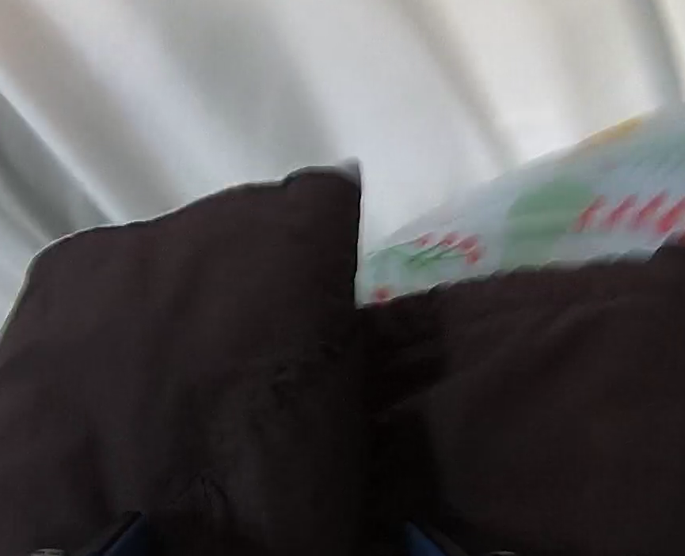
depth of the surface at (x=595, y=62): 43.1cm
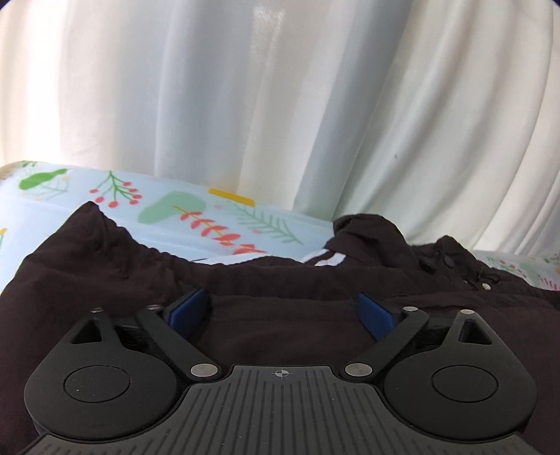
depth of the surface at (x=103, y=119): 30.6cm
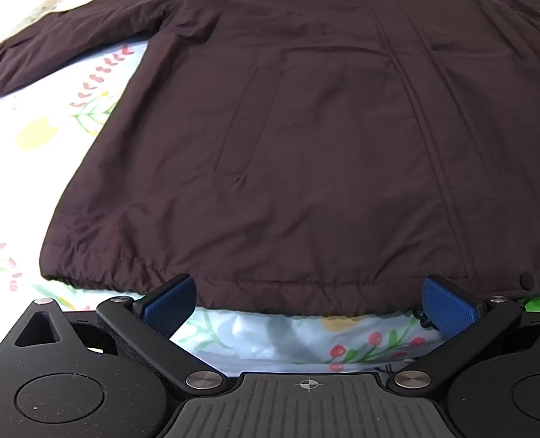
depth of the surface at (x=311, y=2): 43.1cm
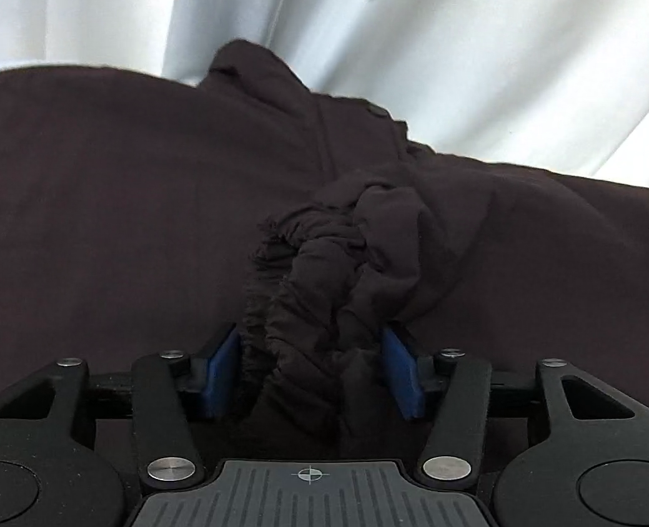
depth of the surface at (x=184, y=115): 21.8cm
